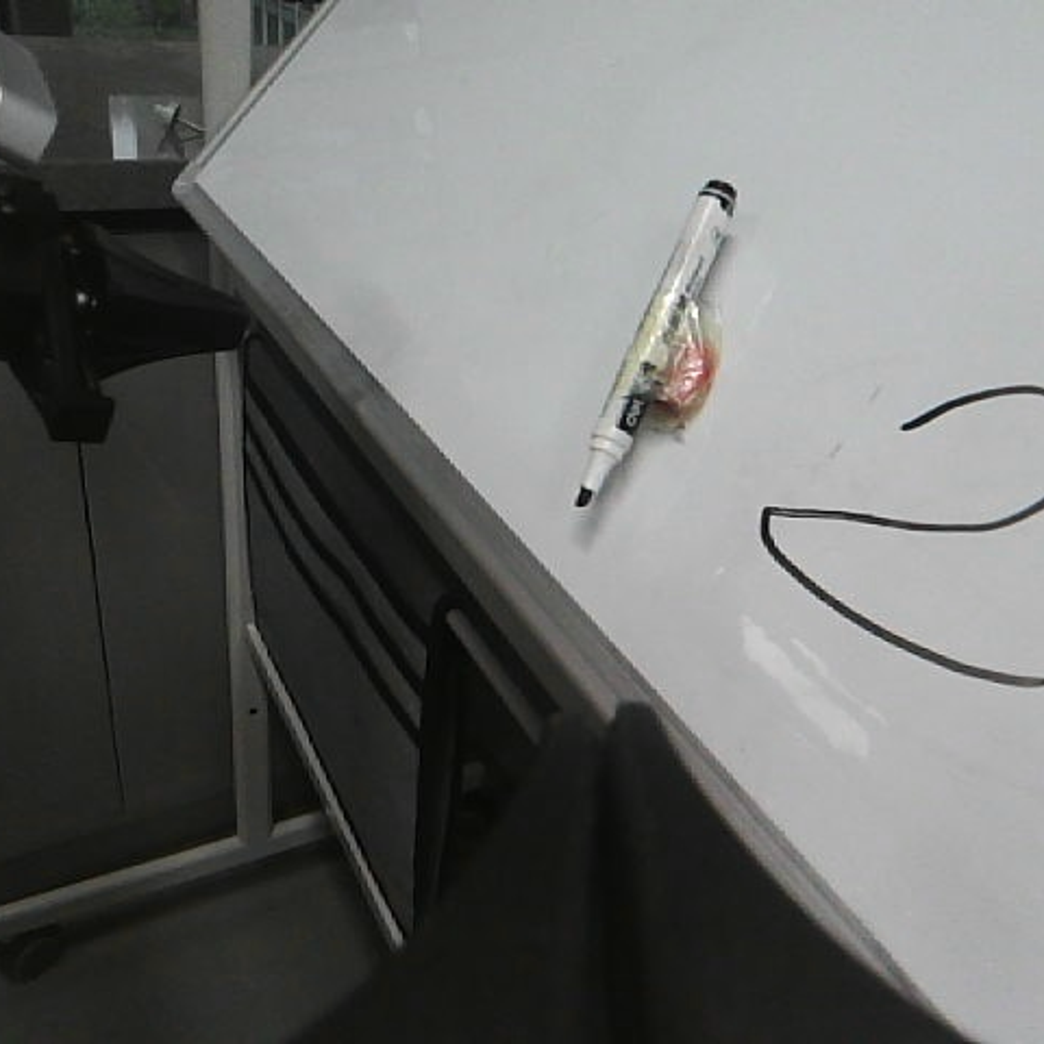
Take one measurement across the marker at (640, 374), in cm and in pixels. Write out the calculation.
Real size ≈ 13.6 cm
Edges: (582, 505), (726, 184)
Size in pixels = sqrt((726 - 582)^2 + (505 - 184)^2) = 352 px
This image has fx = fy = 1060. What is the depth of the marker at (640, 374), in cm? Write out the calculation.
Distance from the camera = focal length * real size / size in pixels = 1060 * 13.6 / 352 = 41.0 cm
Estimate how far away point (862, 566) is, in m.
0.322
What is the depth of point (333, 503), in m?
0.693
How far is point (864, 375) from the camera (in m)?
0.353
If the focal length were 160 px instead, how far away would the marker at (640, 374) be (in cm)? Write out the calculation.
Distance from the camera = focal length * real size / size in pixels = 160 * 13.6 / 352 = 6.2 cm
